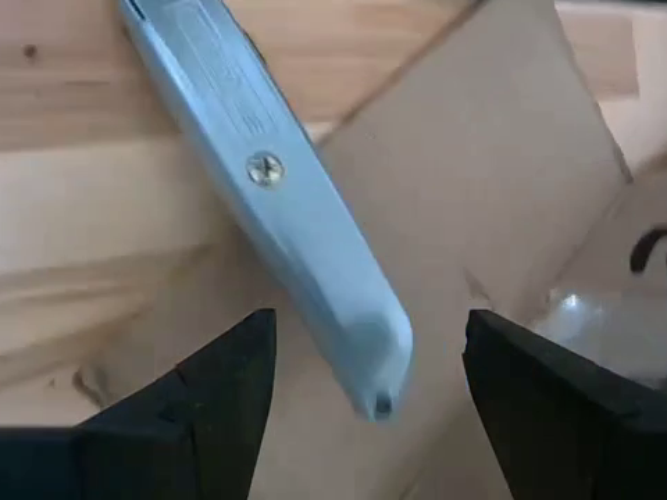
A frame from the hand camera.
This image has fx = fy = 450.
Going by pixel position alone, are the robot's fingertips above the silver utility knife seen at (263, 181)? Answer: no
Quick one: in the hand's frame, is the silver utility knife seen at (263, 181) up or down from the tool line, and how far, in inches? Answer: up: 1.2 in
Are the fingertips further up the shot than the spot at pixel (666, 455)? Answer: yes
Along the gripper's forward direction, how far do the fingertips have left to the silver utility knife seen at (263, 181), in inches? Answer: 1.0 in
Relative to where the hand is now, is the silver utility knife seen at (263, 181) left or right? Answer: left
